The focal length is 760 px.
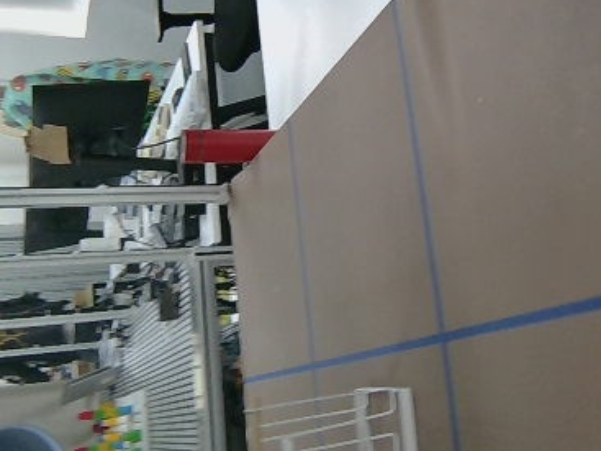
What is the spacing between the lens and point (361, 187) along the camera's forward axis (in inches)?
39.04

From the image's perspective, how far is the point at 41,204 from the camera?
58.38 inches

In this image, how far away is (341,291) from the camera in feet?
3.489

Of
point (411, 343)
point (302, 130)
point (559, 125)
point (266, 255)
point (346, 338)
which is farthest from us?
point (266, 255)

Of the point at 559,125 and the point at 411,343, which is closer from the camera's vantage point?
the point at 559,125

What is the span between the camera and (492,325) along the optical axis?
2.357 feet

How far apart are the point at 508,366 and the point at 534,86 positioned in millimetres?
259

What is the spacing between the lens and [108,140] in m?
2.378

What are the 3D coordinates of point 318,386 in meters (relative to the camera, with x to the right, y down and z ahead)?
(0.028, 0.243, 1.157)

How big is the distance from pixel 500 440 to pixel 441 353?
0.406ft

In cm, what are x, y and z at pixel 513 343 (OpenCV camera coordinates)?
(19.6, 10.9, 68.8)

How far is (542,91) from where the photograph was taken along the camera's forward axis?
0.629 m

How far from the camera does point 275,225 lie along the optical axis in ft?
4.358

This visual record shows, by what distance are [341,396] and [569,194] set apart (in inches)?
20.80

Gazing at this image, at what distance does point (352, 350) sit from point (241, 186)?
0.577 m

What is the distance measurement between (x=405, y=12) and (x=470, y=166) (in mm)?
224

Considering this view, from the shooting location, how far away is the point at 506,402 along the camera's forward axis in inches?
27.58

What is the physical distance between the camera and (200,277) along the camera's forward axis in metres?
2.175

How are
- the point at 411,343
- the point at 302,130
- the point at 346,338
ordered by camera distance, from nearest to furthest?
1. the point at 411,343
2. the point at 346,338
3. the point at 302,130

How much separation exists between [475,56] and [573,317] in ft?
0.896

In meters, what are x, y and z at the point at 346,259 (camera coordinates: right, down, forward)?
(0.064, 0.047, 1.047)

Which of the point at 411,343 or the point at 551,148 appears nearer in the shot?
the point at 551,148

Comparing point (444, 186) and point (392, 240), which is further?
point (392, 240)
